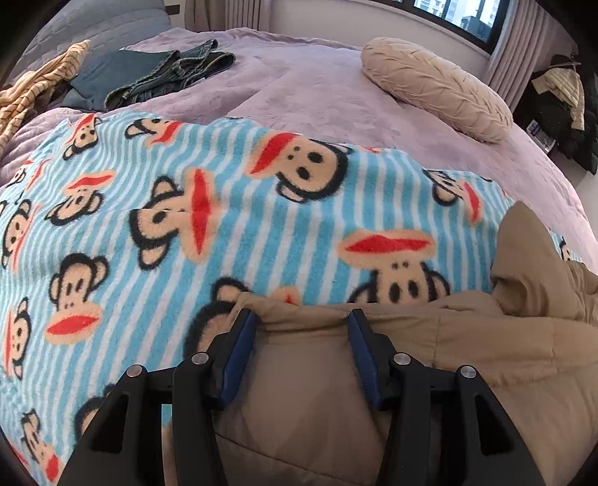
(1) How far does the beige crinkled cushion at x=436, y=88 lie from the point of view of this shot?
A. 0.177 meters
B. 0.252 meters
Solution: B. 0.252 meters
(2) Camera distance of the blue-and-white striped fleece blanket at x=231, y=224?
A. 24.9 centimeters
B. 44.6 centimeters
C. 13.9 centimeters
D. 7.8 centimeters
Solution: C. 13.9 centimeters
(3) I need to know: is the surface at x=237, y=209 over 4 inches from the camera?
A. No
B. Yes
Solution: B. Yes
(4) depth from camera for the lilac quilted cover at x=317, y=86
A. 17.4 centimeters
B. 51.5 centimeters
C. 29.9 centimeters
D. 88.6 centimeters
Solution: C. 29.9 centimeters
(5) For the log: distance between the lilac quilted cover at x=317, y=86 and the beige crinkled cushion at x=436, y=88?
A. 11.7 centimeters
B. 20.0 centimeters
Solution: B. 20.0 centimeters
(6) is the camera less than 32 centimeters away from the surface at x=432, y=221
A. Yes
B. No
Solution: A. Yes
